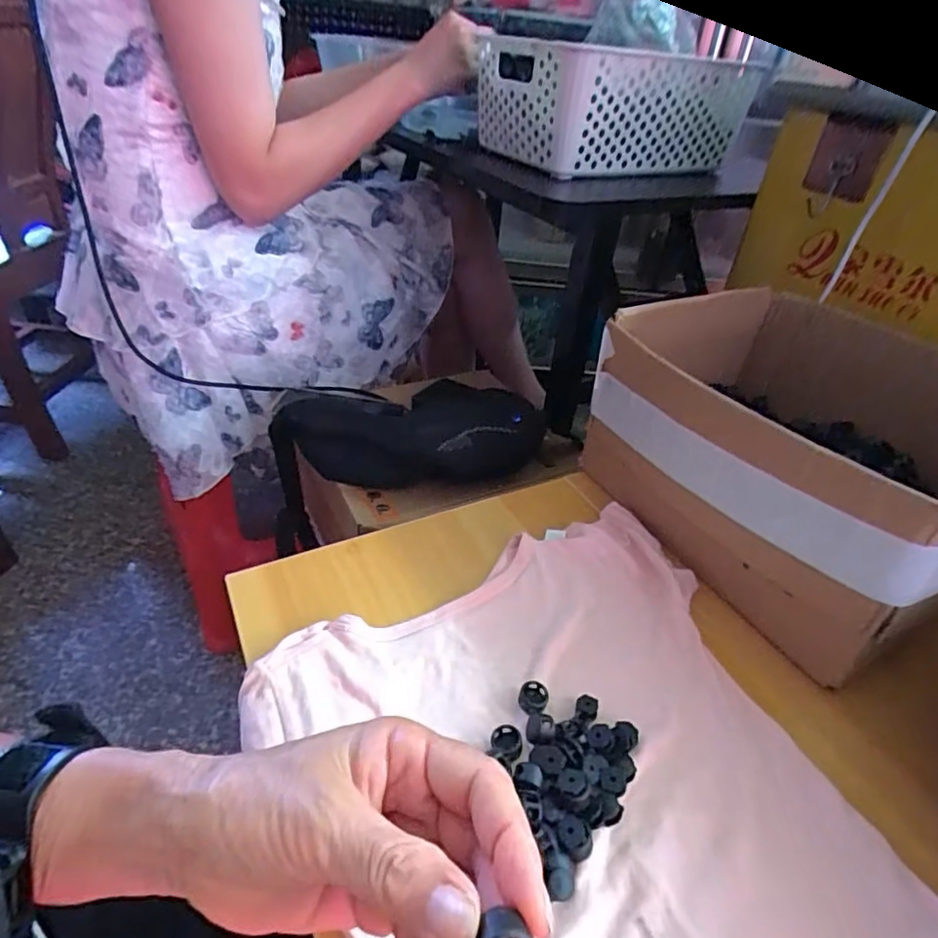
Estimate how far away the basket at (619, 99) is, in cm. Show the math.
Opposite edges: (476, 91), (743, 123)
Actual span ≈ 31.2 cm
Apparent span = √((743 - 476)² + (123 - 91)²) = 269 px
Focal length ≈ 570 px
Distance from the camera = focal length × actual span / apparent span = 570 × 31.2 / 269 = 66.1 cm
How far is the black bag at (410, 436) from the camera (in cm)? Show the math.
Opposite edges: (273, 445), (546, 426)
Actual span ≈ 29.5 cm
Apparent span = √((546 - 273)² + (445 - 426)²) = 274 px
Distance from the camera = focal length × actual span / apparent span = 570 × 29.5 / 274 = 61.4 cm
